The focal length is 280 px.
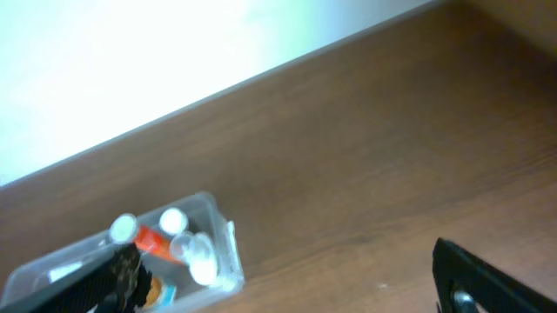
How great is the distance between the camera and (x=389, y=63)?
0.578 meters

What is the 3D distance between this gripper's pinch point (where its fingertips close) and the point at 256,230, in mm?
369

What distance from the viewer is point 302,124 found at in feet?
1.790

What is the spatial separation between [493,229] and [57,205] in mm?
777

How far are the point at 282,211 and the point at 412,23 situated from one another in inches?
20.32

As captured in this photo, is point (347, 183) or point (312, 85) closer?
point (347, 183)

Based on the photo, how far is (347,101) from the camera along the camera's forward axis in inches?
21.66

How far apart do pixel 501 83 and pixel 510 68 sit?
4.3 centimetres

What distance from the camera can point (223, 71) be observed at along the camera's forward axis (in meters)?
0.619

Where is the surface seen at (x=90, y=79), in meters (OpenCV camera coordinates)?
(-0.360, -0.147, 0.543)

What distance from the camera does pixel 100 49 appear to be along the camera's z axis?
19.91 inches

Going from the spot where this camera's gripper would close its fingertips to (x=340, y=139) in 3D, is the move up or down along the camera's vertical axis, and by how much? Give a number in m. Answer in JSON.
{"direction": "up", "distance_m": 0.063}

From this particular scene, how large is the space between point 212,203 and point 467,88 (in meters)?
0.482

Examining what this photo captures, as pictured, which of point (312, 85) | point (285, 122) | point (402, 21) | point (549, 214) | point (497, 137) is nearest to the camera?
point (549, 214)

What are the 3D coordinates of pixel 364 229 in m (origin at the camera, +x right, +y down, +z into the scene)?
(0.129, 0.108, 0.414)

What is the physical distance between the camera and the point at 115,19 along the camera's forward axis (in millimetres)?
478

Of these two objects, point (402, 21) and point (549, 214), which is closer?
point (549, 214)

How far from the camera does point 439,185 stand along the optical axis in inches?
16.56

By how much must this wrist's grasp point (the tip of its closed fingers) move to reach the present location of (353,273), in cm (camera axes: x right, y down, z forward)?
(10.7, 12.7, 29.1)

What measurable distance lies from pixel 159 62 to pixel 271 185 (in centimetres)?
33.3

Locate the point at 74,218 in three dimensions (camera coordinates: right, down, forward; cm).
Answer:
(-40.1, 12.6, 55.6)

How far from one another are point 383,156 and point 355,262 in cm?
17.8

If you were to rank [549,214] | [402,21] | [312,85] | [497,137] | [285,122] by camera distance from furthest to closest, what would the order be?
[402,21], [312,85], [285,122], [497,137], [549,214]

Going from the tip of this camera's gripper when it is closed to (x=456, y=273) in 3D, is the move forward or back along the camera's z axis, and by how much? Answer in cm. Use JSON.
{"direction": "back", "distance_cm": 1.8}

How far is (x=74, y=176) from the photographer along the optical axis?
2.037 ft

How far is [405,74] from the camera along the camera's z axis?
552 mm
